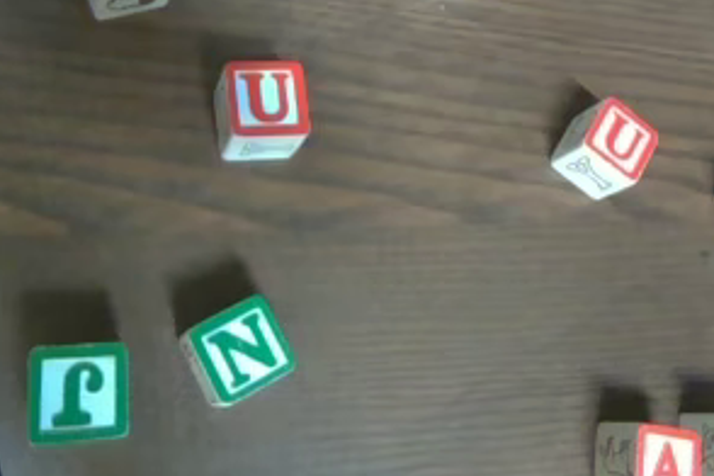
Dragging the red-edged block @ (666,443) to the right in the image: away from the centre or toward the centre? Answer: away from the centre
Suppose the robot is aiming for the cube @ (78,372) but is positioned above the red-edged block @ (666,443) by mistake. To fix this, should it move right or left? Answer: left
